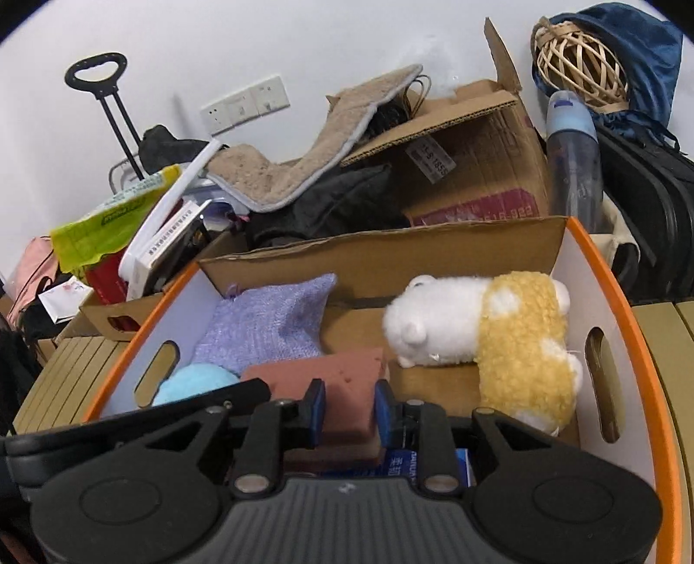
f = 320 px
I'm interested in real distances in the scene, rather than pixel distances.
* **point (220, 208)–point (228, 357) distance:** 216 millimetres.
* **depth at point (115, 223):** 316 millimetres.
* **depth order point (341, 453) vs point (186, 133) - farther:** Point (186, 133).
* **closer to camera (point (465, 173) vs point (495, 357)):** Point (495, 357).
